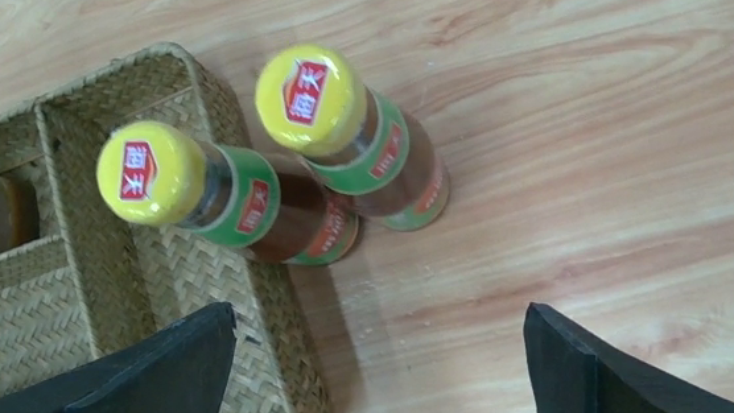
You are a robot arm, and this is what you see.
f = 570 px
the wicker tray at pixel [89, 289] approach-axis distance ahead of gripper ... 10.8 cm
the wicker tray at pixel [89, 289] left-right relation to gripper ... left
